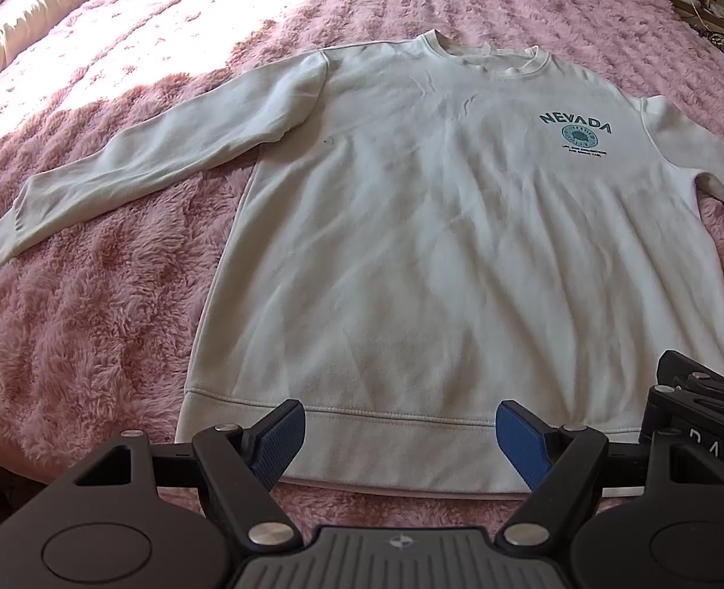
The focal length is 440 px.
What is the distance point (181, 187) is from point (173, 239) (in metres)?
0.071

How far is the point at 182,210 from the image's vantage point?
0.418 m

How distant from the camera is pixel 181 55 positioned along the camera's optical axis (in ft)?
2.050

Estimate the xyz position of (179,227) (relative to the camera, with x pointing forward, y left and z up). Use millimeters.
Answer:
(405, 183, 66)

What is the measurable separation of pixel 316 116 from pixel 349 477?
0.396 m

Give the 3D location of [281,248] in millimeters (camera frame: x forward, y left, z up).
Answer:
(378, 71, 40)

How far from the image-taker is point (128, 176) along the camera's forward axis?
444mm

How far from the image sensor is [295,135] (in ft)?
1.534

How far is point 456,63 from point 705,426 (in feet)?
1.985

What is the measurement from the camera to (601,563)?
4.7 centimetres

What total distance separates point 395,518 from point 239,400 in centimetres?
13.8

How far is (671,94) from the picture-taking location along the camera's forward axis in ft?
1.817

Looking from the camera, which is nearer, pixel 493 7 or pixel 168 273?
pixel 168 273

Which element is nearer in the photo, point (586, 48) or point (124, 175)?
point (124, 175)

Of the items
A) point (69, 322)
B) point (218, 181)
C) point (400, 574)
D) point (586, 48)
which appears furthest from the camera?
point (586, 48)

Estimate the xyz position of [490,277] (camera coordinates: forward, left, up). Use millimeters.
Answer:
(355, -108, 15)

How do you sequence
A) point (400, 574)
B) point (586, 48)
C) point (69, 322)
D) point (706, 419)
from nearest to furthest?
point (400, 574), point (706, 419), point (69, 322), point (586, 48)

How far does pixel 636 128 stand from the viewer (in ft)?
1.578

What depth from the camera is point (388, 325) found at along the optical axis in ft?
1.097

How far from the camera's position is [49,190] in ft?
1.441

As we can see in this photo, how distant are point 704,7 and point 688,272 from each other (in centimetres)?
159.7

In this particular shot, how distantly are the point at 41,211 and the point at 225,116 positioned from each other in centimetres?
26.3
